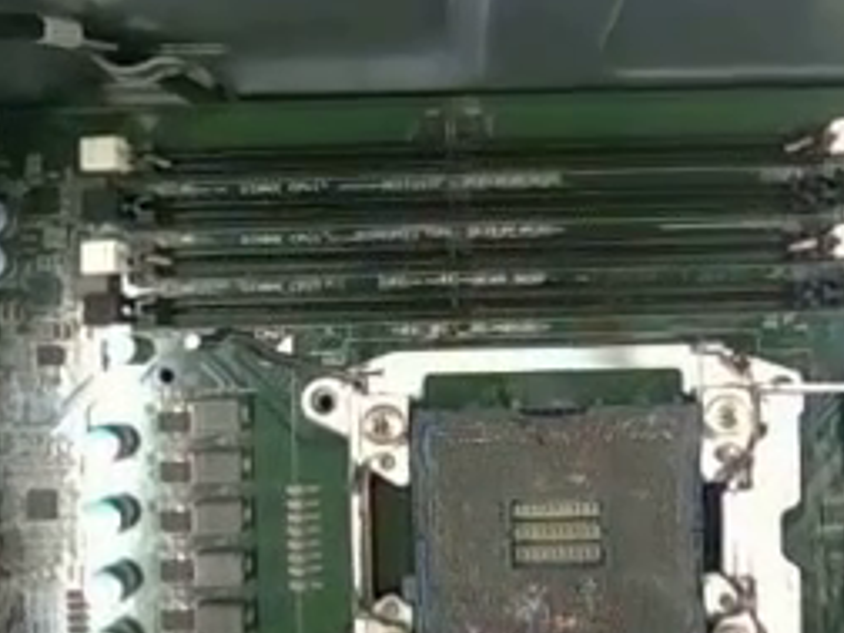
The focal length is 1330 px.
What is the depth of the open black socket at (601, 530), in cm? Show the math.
Actual span ≈ 6.0 cm
Endpoints: (413, 530), (705, 530)
Apparent span = 705 − 413 = 292 px
Depth = focal length × actual span ÷ apparent span = 1330 × 6.0 ÷ 292 = 27.3 cm
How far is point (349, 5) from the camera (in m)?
0.23
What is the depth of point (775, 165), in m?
0.27
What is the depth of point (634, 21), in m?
0.23
